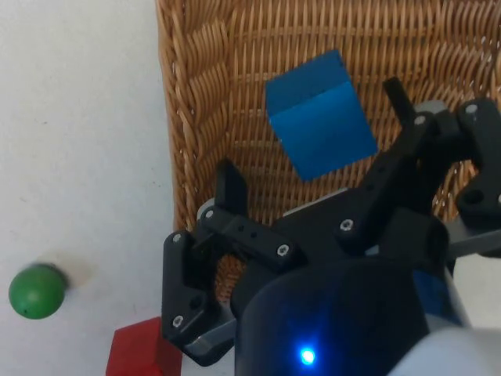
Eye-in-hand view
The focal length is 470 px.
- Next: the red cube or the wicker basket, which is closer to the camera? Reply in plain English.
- The wicker basket, I think.
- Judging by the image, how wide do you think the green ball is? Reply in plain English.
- It measures about 0.043 meters.
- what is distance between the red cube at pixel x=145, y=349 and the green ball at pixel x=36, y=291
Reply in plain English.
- Close to 0.109 meters.
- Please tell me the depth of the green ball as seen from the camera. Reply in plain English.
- 0.383 meters, roughly.
